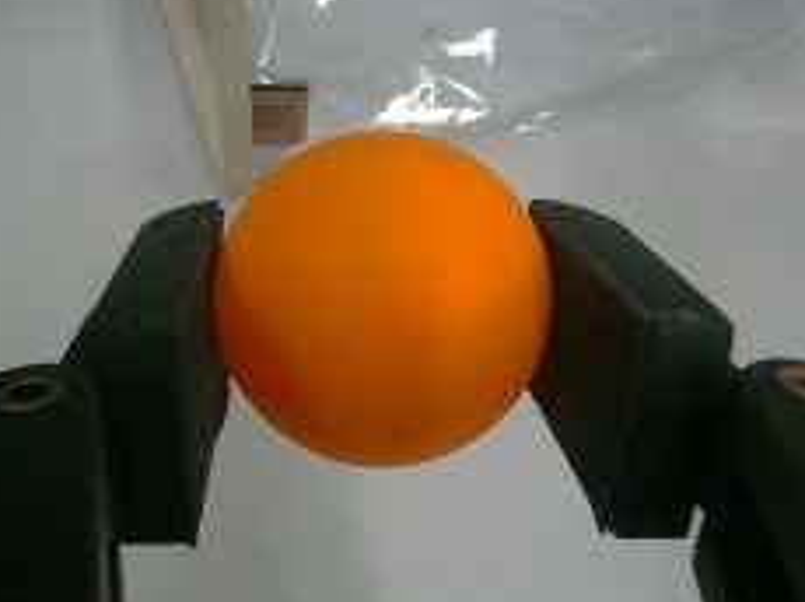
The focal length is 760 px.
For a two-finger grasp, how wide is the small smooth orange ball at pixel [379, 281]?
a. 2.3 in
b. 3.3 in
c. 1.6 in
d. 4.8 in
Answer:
c
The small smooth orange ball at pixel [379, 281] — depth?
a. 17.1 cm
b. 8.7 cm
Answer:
b
